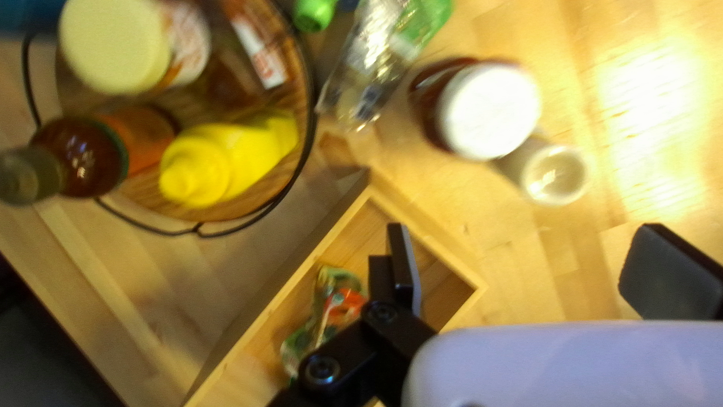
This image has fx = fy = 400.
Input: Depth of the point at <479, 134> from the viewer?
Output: roughly 0.228 meters
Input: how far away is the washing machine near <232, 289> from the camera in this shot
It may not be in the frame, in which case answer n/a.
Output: n/a
